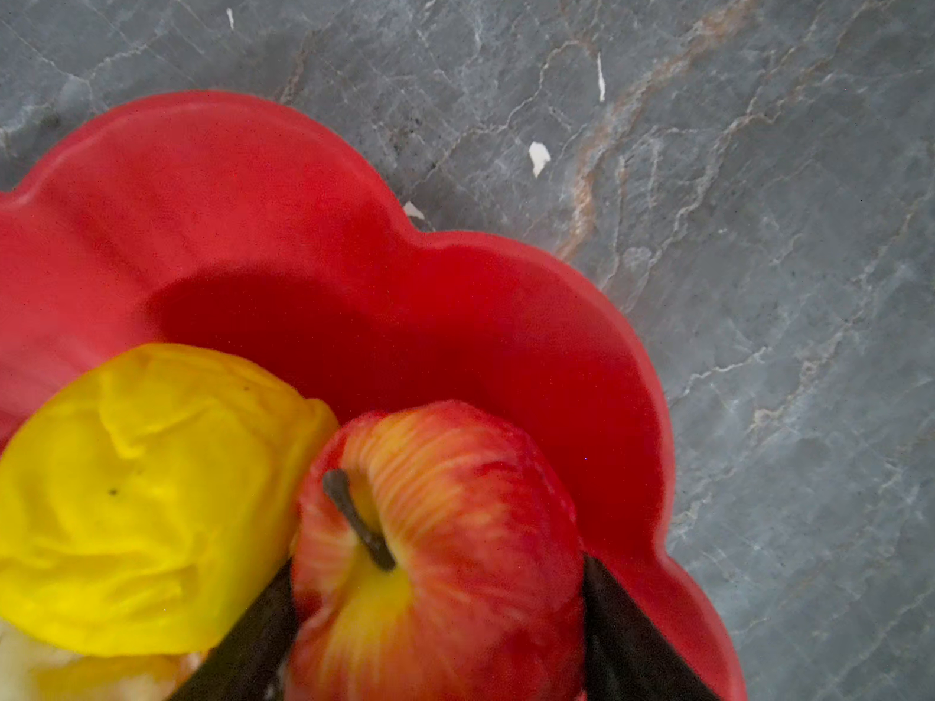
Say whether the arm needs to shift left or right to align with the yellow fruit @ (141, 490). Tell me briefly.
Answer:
Going by the photo, left.
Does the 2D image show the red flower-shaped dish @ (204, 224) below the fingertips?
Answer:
No.
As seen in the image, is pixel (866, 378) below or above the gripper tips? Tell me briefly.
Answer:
In the image, pixel (866, 378) is above the gripper tips.
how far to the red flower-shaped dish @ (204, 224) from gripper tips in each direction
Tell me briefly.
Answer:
6.1 centimetres to the left, 6.8 centimetres up and 4.3 centimetres forward in the hand's frame.
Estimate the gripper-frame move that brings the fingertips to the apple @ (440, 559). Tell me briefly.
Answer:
0.1 centimetres to the left, 2.4 centimetres up and 1.5 centimetres back to get there.
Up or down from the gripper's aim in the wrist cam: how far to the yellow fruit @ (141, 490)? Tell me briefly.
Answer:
Looks like 2.8 centimetres up.
